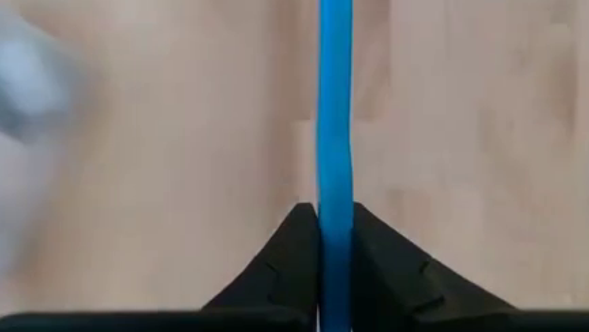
### The surface at x=471, y=176 and the surface at x=382, y=293: which one is nearer to the camera?
The surface at x=382, y=293 is closest.

### Let me know the depth of the surface at x=196, y=38.
Looks like 219 mm.

### What's the z-distance of the surface at x=76, y=270 from the camera?
It's 225 mm away.

### What's the 3D distance the surface at x=471, y=176 to the surface at x=196, y=38?
They're about 154 mm apart.

### How far is the surface at x=493, y=267 from me, looking through this camera?
It's roughly 223 mm from the lens.

### Please report the distance between the lens and the surface at x=586, y=55.
Estimated at 217 mm.

